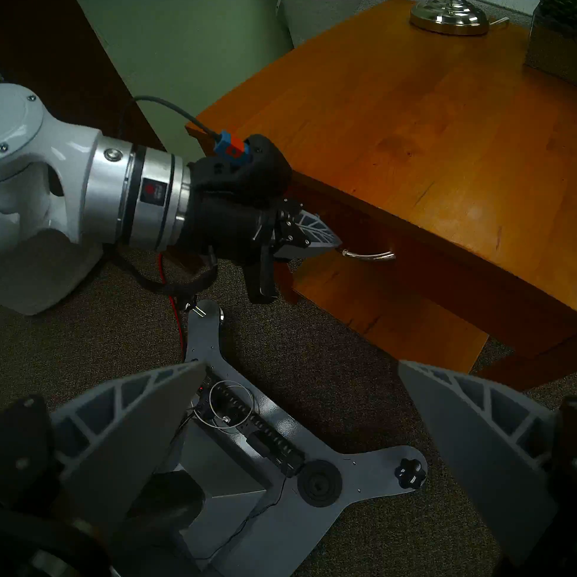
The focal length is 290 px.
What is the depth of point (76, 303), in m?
1.07
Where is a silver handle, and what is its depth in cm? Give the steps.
Location: (387, 256)
Opposite edges: (341, 254), (395, 256)
Size in the image = √((395 - 341)² + (256 - 254)²) = 54 px
True size ≈ 6.1 cm
Distance from the camera = focal length × true size / size in the image = 290 × 6.1 / 54 = 32.8 cm
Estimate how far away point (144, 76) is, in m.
0.58
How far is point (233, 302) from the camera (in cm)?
95.0
